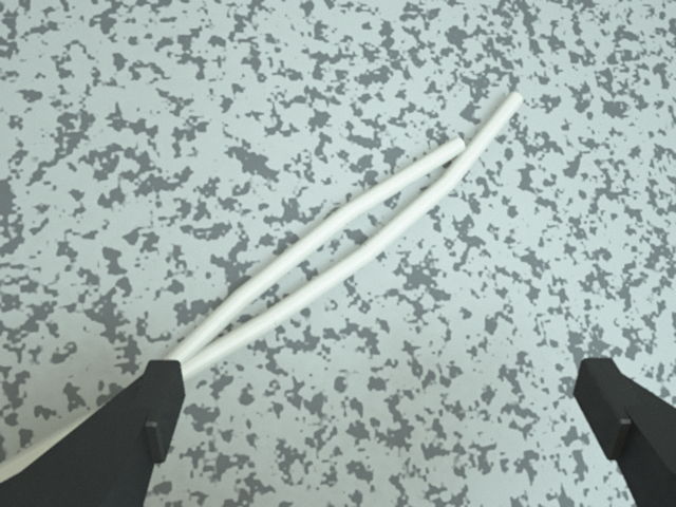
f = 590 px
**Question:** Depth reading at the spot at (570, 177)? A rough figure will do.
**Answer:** 186 mm.

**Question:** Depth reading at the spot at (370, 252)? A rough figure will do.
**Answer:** 163 mm.

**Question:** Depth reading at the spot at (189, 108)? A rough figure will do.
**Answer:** 169 mm.

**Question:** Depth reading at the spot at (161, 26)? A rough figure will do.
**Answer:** 174 mm.

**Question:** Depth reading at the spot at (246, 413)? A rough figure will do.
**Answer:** 152 mm.

